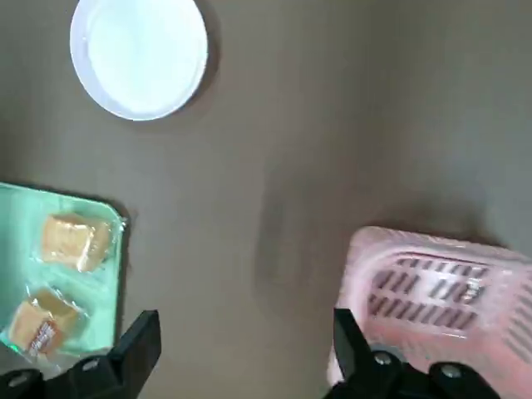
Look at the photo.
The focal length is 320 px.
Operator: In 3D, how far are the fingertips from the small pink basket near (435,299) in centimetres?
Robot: 40.3 cm
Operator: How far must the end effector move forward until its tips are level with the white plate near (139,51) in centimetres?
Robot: 29.6 cm
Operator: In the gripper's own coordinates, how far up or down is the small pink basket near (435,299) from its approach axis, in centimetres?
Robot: down: 12.2 cm
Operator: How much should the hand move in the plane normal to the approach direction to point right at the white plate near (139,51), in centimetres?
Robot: left: 16.2 cm and up: 22.0 cm
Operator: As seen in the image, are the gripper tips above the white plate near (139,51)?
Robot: no
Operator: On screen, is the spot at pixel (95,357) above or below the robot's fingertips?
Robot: below
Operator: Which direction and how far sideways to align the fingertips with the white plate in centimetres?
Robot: left: 16.2 cm
